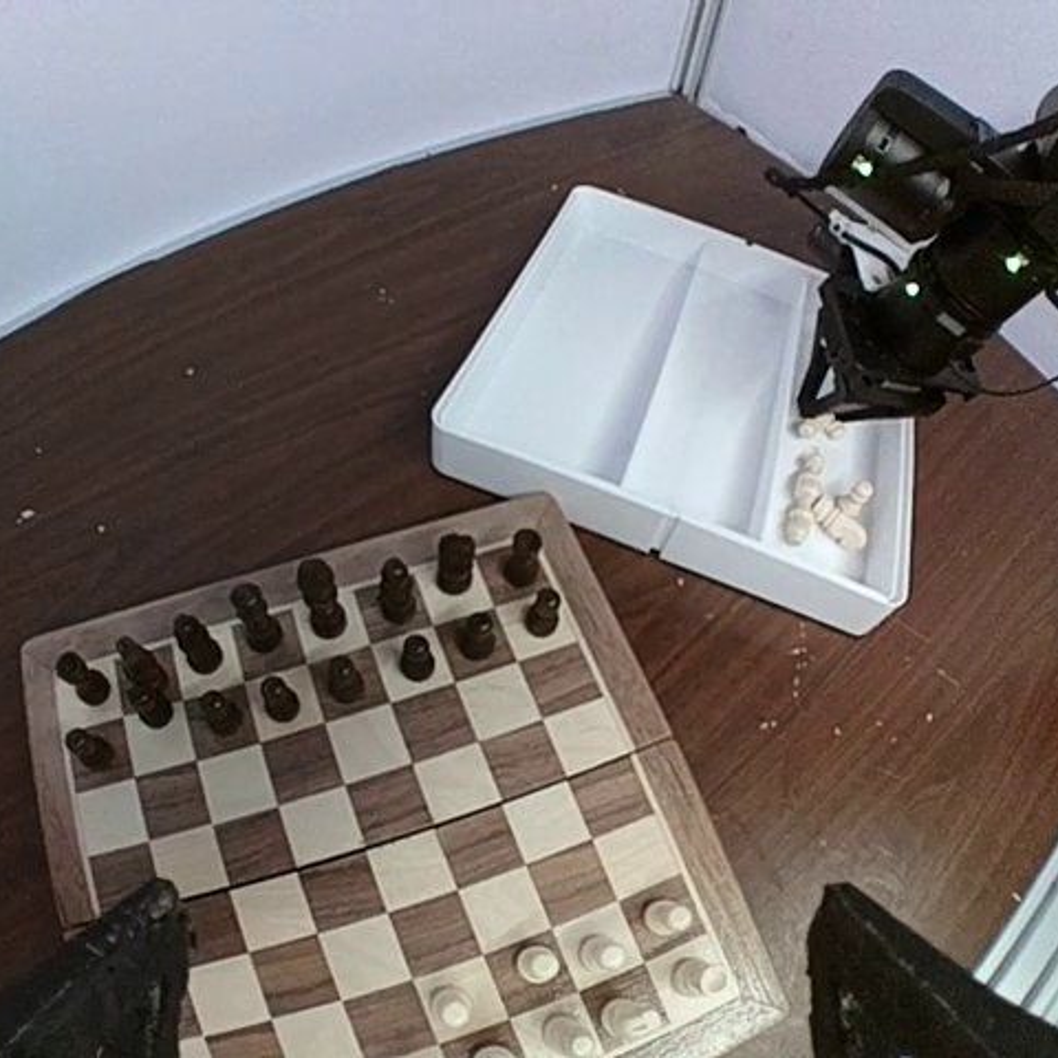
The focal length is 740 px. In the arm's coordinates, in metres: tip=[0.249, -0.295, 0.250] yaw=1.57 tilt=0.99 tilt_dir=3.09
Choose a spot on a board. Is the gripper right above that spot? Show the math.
Board: pixel (521, 776)
Where the gripper would land: (461, 957)
Error right in the image ≈ 0.024 m
Error up in the image ≈ 0.078 m
Image right, in the arm's axes = (cos(yaw), sin(yaw)) = (cos(1.57), sin(1.57)) = (0.001, 1.000)
Image up, in the arm's axes = (-sin(yaw), cos(yaw)) = (-1.000, 0.001)
Move = error right × image right + error up × image up = 0.024 × (0.001, 1.000) + 0.078 × (-1.000, 0.001) = (-0.078, 0.024) m
Target = tip + move = (0.249, -0.295) + (-0.078, 0.024) = (0.171, -0.271) m
Length of the move = √((-0.078)² + 0.024²) = 0.082 m
Lined up (within 0.02 m)? 0.082 ≥ 0.02, so no
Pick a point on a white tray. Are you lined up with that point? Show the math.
White tray: pixel (629, 384)
Where the gripper would land: (461, 957)
Error right in the image ≈ 0.097 m
Error up in the image ≈ 0.332 m
Image right, in the arm's axes = (cos(yaw), sin(yaw)) = (cos(1.57), sin(1.57)) = (0.001, 1.000)
Image up, in the arm's axes = (-sin(yaw), cos(yaw)) = (-1.000, 0.001)
Move = error right × image right + error up × image up = 0.097 × (0.001, 1.000) + 0.332 × (-1.000, 0.001) = (-0.332, 0.097) m
Target = tip + move = (0.249, -0.295) + (-0.332, 0.097) = (-0.083, -0.198) m
Length of the move = √((-0.332)² + 0.097²) = 0.346 m
Lined up (within 0.02 m)? 0.346 ≥ 0.02, so no
